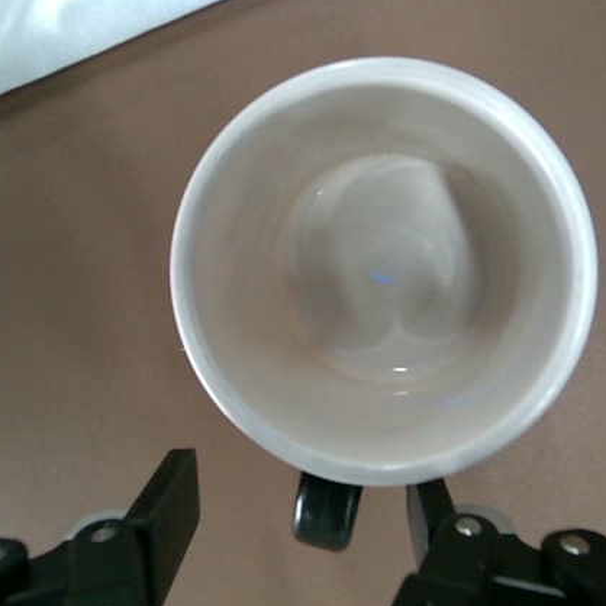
(1) What's the depth to the white mug? Reply in plain English.
Solution: The white mug sits about 19.8 cm away.
(2) Check whether the width of the white mug is under 20 cm.
Solution: Yes
